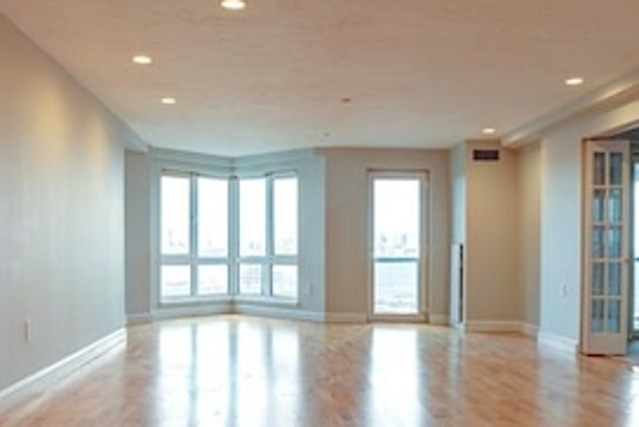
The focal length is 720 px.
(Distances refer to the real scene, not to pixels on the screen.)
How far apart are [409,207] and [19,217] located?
259 inches

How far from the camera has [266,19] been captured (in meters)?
4.59

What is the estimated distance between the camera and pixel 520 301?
30.7 feet

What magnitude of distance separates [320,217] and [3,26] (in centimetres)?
626

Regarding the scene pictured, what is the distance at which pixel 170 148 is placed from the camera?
412 inches

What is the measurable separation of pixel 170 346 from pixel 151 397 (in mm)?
2822

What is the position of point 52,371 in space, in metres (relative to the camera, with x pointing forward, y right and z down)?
(5.33, -2.03, 1.21)

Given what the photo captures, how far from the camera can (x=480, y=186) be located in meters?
9.48

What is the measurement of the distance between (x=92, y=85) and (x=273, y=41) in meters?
2.12

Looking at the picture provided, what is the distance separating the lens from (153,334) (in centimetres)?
876

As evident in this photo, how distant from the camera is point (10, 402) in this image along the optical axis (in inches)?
175

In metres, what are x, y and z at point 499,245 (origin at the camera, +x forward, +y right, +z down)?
(9.46, 2.32, 0.43)

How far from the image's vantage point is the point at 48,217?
17.6 ft

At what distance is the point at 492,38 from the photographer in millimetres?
5037

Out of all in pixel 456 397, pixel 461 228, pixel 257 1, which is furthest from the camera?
pixel 461 228

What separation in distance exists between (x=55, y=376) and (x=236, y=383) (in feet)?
4.52

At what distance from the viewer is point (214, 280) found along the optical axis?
1127cm

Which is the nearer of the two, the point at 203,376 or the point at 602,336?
the point at 203,376

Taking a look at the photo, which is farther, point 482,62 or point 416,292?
point 416,292

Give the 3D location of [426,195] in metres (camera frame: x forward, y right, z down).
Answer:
(10.36, 1.50, -0.22)

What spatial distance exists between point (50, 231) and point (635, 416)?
4.26 metres

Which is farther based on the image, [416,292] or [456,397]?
[416,292]

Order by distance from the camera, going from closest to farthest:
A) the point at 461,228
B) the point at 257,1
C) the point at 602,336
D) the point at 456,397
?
the point at 257,1
the point at 456,397
the point at 602,336
the point at 461,228
